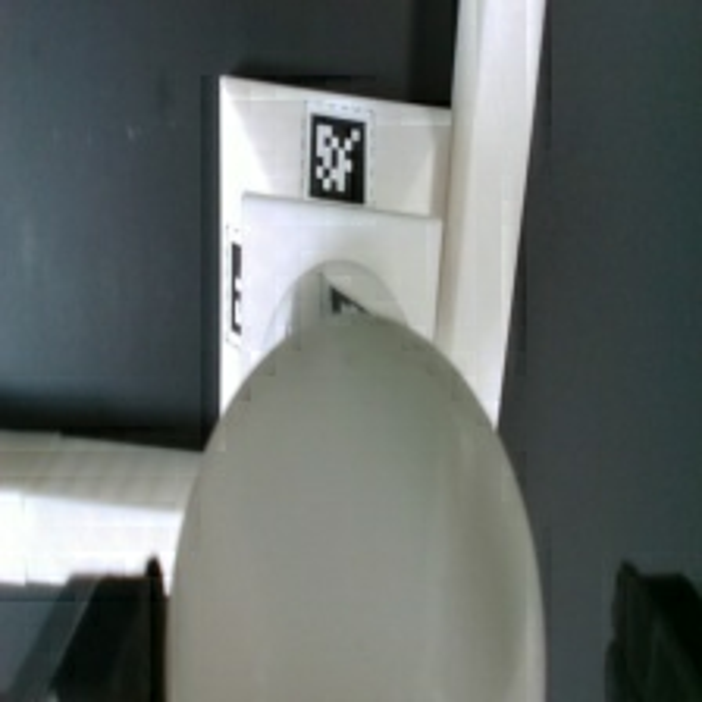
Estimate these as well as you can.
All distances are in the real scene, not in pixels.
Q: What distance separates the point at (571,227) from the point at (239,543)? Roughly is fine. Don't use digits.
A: One hundred seventy-eight millimetres.
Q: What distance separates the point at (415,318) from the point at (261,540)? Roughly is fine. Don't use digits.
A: Seventy-nine millimetres.
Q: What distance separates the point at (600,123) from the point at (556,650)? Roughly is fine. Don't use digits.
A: One hundred forty millimetres.
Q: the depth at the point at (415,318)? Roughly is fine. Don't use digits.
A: One hundred thirty-nine millimetres.
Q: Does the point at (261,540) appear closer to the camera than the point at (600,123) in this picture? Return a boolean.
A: True
